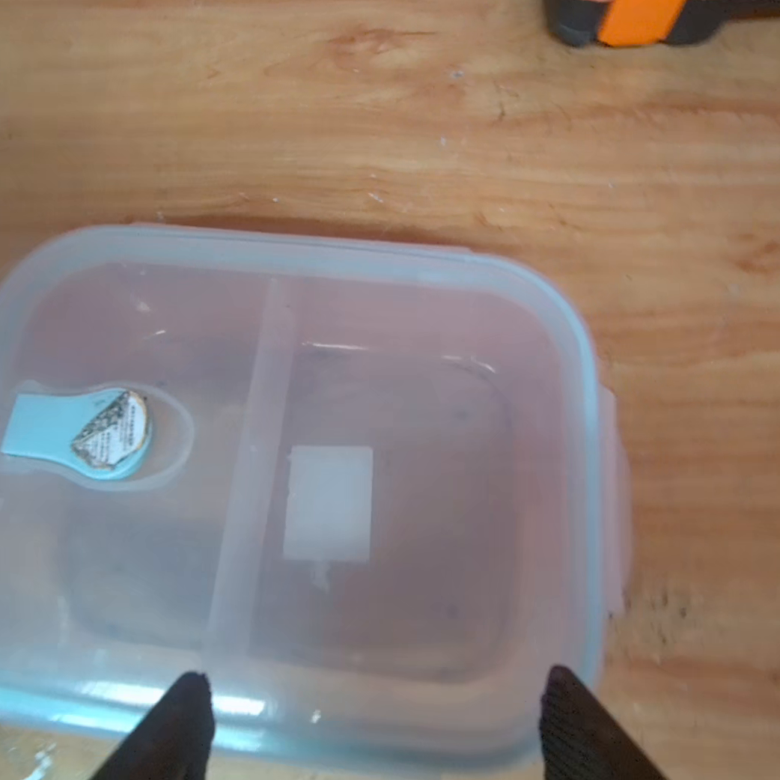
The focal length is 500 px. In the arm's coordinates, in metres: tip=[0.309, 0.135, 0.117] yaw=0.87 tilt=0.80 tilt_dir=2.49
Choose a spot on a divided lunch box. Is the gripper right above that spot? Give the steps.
Divided lunch box: at (249, 478)
Going straight down, the gripper lands at: (391, 648)
Error right in the image ≈ -0.061 m
Error up in the image ≈ 0.061 m
Image right, in the arm's axes = (cos(yaw), sin(yaw)) = (cos(0.87), sin(0.87)) = (0.645, 0.764)
Image up, in the arm's axes = (-sin(yaw), cos(yaw)) = (-0.764, 0.645)
Move = error right · image right + error up · image up = -0.061 · (0.645, 0.764) + 0.061 · (-0.764, 0.645) = (-0.086, -0.007) m
Target = tip + move = (0.309, 0.135) + (-0.086, -0.007) = (0.223, 0.128) m
Distance to move = √((-0.086)² + (-0.007)²) = 0.086 m
Lined up (within 0.02 m)? 0.086 ≥ 0.02, so no
